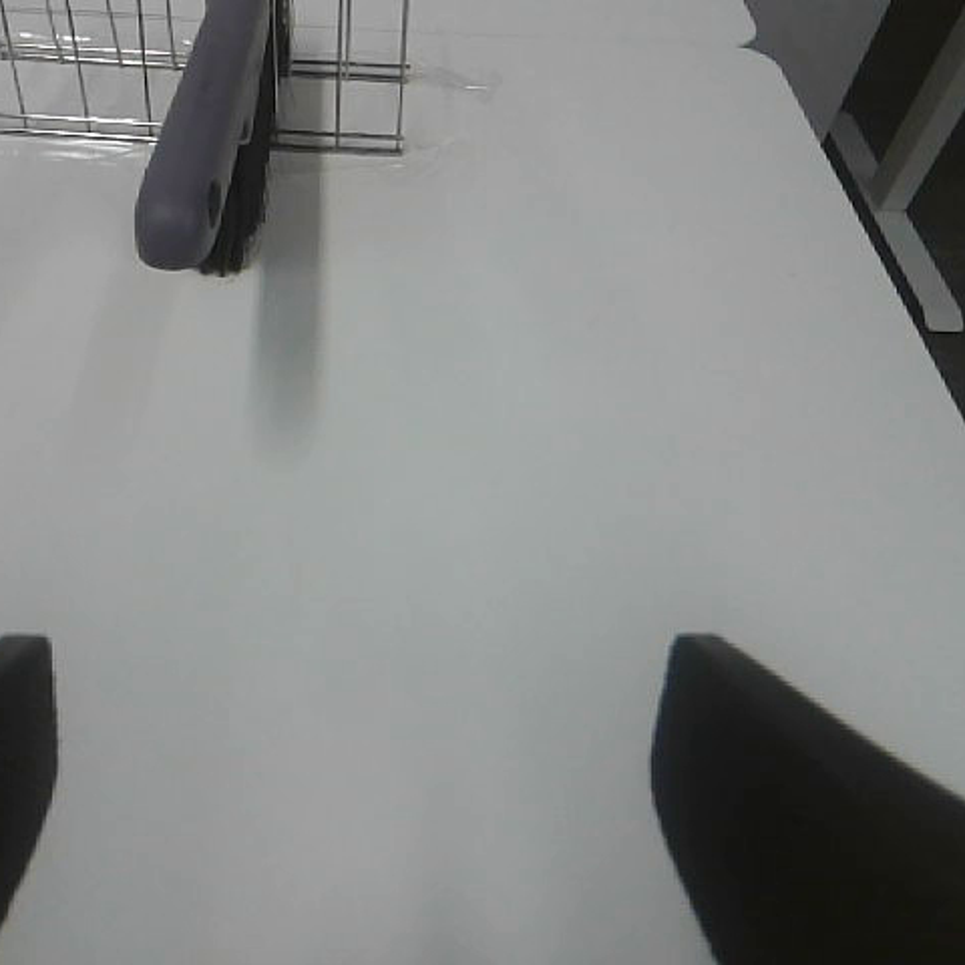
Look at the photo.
Query: Estimate the left/right move needed to align the gripper with the brush at pixel (206, 141).
A. left by 48 mm B. right by 48 mm
Result: A
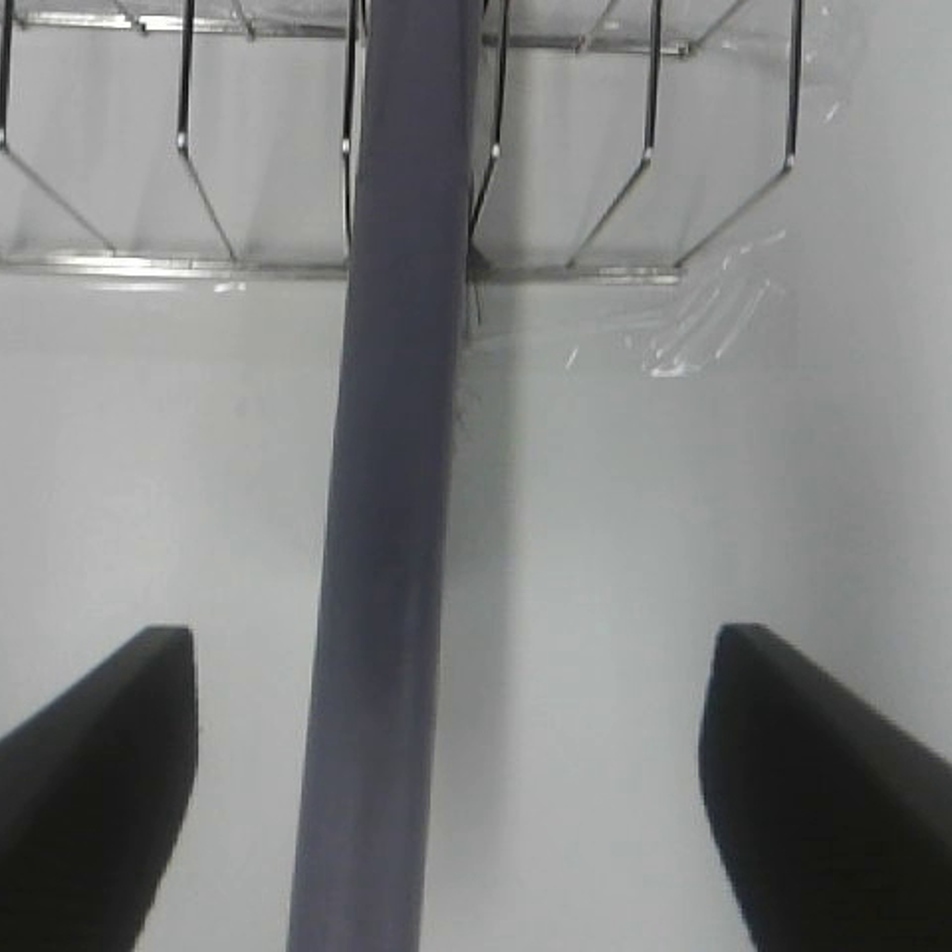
Query: Estimate the left/right move needed to align the gripper with the brush handle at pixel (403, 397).
Result: left by 9 mm
